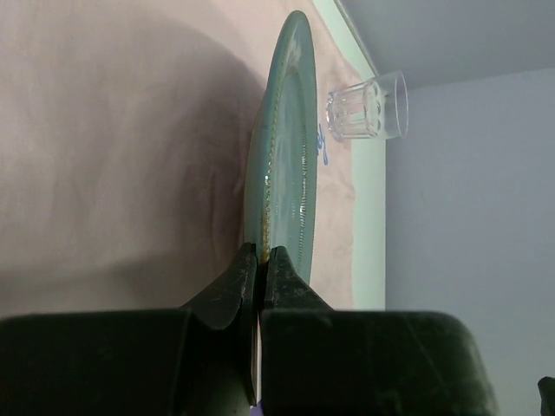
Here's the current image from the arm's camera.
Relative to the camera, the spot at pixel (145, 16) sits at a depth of 7.1 inches.
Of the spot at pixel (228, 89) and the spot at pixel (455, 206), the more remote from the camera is the spot at pixel (455, 206).
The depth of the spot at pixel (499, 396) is 26.7 inches.
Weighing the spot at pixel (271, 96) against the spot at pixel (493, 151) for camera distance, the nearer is the spot at pixel (271, 96).
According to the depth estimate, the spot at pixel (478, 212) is 28.4 inches from the camera.
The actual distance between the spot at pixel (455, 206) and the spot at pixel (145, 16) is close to 28.9 inches.
